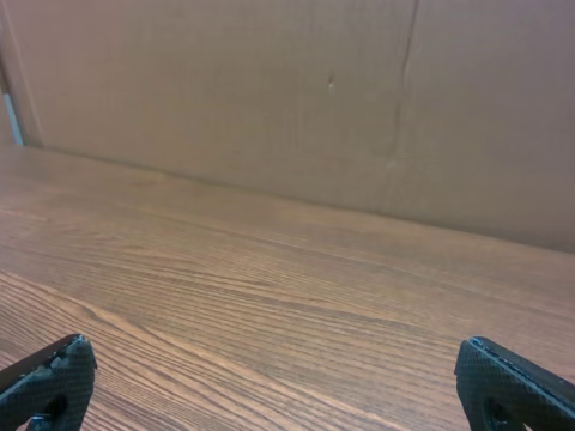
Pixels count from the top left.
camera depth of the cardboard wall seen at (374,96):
55.4 cm.
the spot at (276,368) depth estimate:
33.3 cm.
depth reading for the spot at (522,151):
51.4 cm.
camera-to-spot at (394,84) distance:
53.6 cm.
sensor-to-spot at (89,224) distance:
56.3 cm.
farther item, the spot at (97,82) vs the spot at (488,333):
The spot at (97,82).
